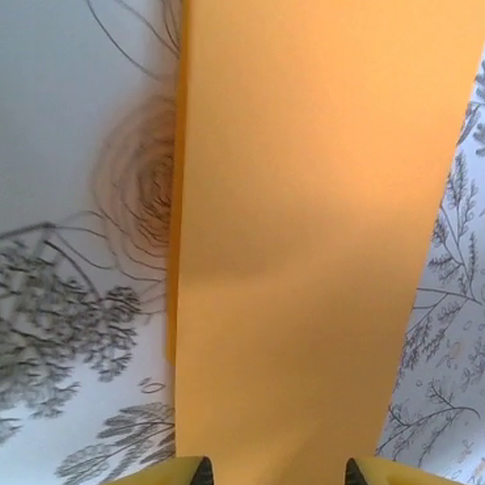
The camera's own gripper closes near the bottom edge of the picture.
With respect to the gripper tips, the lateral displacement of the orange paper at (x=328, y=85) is 1.3 centimeters right.
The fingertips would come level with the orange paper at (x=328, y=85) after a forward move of 7.2 centimeters.
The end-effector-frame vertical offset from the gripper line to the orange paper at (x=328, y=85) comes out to 6.3 centimeters up.
